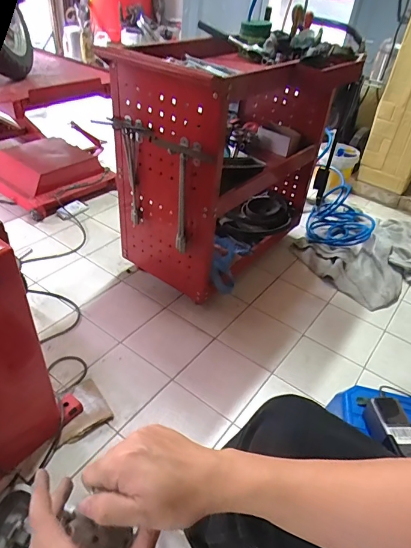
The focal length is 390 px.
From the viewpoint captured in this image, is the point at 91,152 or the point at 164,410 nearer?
the point at 164,410

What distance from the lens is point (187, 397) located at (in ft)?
3.458

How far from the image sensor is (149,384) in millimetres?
1076

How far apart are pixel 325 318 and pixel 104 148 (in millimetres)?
1487

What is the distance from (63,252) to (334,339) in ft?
3.431

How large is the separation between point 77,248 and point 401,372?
48.28 inches

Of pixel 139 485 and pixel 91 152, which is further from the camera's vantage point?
pixel 91 152

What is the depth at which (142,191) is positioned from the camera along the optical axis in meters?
1.180

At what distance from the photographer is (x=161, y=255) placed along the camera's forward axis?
1271 millimetres

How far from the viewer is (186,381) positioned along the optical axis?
3.605 feet

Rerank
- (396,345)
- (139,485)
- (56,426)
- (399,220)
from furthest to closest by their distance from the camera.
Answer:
(399,220) → (396,345) → (56,426) → (139,485)

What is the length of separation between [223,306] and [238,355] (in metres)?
0.202

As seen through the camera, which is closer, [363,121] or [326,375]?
[326,375]

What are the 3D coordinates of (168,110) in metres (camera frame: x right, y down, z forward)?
(-0.091, -0.405, 0.976)

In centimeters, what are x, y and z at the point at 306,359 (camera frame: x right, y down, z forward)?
(30.4, 25.7, 118.4)

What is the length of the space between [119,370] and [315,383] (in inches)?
21.79

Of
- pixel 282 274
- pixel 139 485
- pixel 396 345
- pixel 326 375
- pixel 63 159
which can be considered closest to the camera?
pixel 139 485

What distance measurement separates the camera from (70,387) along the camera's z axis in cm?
104.0

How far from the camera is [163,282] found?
54.34 inches

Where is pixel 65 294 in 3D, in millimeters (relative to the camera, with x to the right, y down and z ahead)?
(-473, 70, 1329)

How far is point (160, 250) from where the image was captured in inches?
49.73

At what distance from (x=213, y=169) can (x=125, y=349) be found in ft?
1.901

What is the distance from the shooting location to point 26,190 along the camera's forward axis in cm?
170.3
